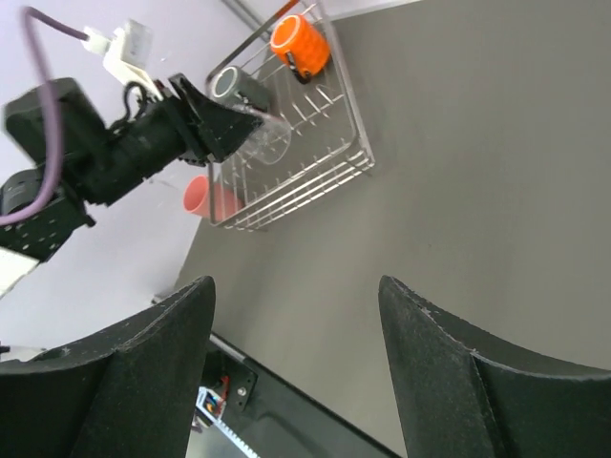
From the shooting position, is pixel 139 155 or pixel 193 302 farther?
pixel 139 155

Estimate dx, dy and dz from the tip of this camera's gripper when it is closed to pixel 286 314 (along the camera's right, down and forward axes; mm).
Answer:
(-28, 120, 488)

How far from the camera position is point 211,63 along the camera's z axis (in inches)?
35.34

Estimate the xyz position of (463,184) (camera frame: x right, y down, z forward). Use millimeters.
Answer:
(218, -66, 514)

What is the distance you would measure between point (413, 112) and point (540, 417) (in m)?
0.606

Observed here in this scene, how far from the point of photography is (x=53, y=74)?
26.84 inches

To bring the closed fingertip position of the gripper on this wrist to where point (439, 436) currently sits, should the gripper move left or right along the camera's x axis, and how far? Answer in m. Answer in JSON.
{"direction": "right", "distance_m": 0.034}

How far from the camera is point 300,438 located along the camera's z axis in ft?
1.802

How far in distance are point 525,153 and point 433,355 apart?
0.481 meters

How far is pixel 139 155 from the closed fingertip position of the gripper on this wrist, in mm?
303

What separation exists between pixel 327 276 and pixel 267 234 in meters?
0.173

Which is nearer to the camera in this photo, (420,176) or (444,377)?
(444,377)

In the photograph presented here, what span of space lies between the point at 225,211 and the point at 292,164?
15.9cm

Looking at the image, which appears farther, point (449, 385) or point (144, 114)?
point (144, 114)

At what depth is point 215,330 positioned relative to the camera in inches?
28.94

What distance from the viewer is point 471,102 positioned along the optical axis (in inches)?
21.36

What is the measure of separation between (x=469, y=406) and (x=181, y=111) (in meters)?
0.390

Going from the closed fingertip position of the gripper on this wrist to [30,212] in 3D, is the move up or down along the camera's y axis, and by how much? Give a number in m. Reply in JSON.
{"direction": "up", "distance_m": 0.038}

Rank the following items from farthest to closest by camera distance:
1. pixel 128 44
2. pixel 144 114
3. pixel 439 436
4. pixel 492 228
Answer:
pixel 492 228, pixel 144 114, pixel 128 44, pixel 439 436

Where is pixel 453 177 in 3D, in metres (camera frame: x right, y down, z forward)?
(0.209, -0.076, 0.525)

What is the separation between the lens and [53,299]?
2.488 feet

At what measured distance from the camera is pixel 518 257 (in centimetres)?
44.5

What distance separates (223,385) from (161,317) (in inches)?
24.89

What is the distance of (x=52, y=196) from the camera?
1.120 feet

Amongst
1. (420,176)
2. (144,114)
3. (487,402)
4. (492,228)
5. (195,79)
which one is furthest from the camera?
(195,79)

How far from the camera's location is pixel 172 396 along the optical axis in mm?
99

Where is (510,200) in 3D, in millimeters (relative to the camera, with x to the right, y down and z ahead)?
(259, -40, 470)
